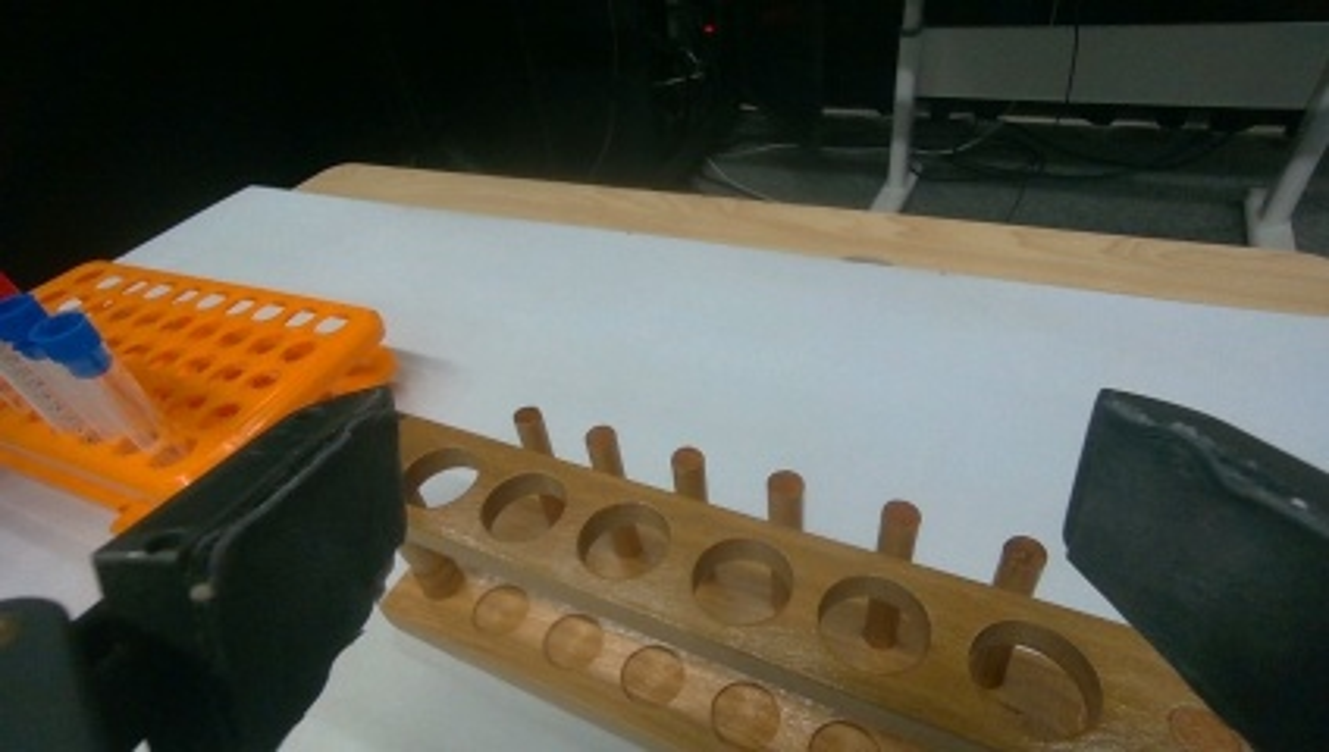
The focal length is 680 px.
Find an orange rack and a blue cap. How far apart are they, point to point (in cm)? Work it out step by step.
Orange rack: at (236, 352), depth ~ 32.2 cm
Blue cap: at (67, 336), depth ~ 22.4 cm
Gap in the image plane ~ 0.6 cm
Depth gap = 32.2 - 22.4 = 9.8 cm
Straight-line distance = sqrt(gap in the image plane**2 + depth gap**2) = sqrt(0.6**2 + 9.8**2) = 9.8 cm
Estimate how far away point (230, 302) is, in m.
0.36
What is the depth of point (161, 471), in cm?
26.3
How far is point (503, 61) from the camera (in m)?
1.54
